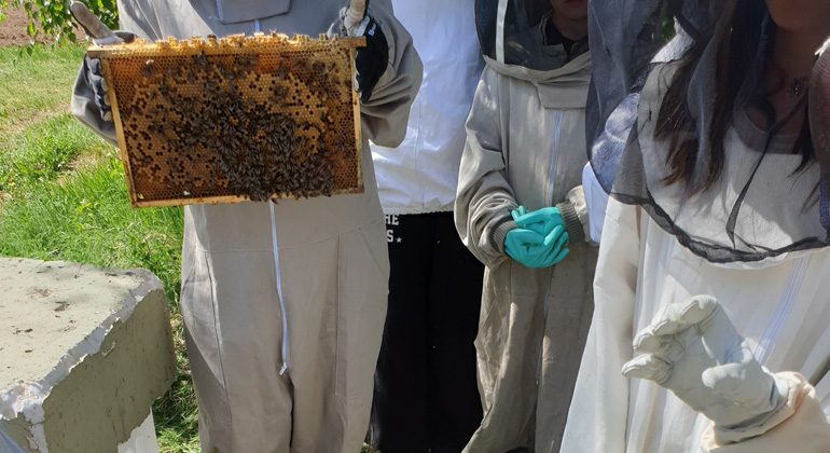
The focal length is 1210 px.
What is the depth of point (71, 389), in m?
1.88
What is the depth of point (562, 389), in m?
2.56
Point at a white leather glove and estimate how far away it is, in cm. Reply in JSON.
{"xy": [706, 365], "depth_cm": 164.8}
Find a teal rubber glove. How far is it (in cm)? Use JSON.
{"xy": [536, 247], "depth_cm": 244.7}
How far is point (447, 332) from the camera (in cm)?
279.8
